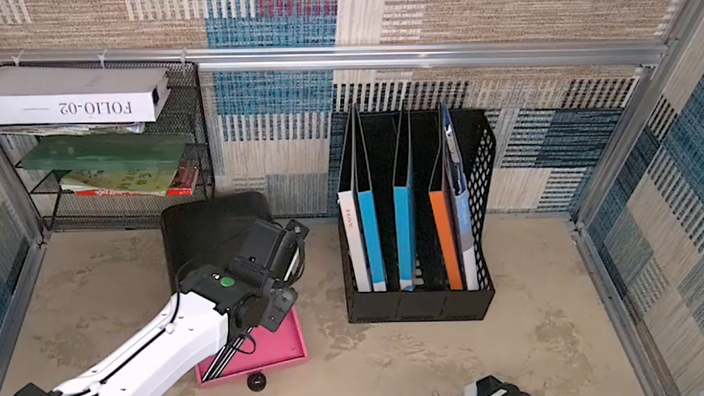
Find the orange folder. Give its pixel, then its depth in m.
(437, 199), 0.867 m
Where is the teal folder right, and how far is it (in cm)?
(404, 190), 84.2 cm
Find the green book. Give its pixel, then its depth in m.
(153, 150), 1.045 m
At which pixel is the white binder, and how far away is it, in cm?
(351, 219), 88.2 cm
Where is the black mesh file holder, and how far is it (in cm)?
(474, 128), 105.2 cm
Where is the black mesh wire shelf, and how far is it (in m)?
(71, 176), 1.016 m
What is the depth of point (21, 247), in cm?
123.3
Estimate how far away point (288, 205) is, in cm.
124.1
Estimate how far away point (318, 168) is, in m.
1.173
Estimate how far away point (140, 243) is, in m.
1.203
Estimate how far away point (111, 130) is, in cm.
83.0
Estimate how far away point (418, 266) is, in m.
1.144
